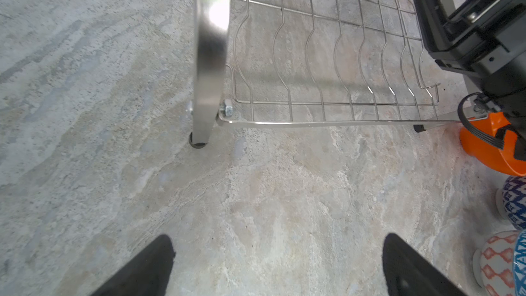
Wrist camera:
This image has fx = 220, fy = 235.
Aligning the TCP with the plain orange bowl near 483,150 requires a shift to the right.
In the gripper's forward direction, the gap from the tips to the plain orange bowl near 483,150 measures 0.203 metres.
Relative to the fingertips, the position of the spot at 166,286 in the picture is lower.
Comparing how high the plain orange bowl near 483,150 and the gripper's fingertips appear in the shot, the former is higher.
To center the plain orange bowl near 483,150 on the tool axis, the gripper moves 0.301 metres right and 0.093 metres down.
